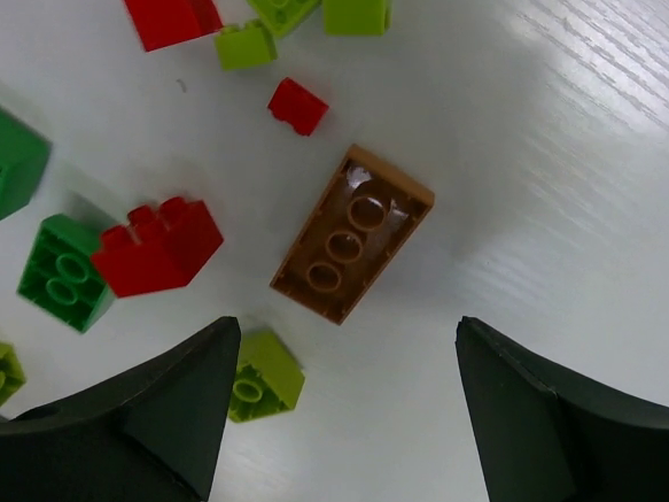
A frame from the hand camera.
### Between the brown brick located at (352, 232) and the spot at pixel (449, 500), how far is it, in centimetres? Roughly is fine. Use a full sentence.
The real-world distance between the spot at pixel (449, 500) and the brown brick located at (352, 232) is approximately 18 centimetres.

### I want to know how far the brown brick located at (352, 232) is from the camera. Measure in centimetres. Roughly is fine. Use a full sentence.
The camera sees the brown brick located at (352, 232) at a depth of 15 centimetres.

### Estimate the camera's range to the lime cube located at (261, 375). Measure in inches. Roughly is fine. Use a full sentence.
The range from the camera to the lime cube located at (261, 375) is 7 inches.

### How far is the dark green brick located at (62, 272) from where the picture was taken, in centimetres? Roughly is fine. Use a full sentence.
The dark green brick located at (62, 272) has a depth from the camera of 18 centimetres.

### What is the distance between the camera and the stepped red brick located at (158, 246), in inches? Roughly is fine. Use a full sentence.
The camera is separated from the stepped red brick located at (158, 246) by 6 inches.

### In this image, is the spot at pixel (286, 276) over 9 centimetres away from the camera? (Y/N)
Y

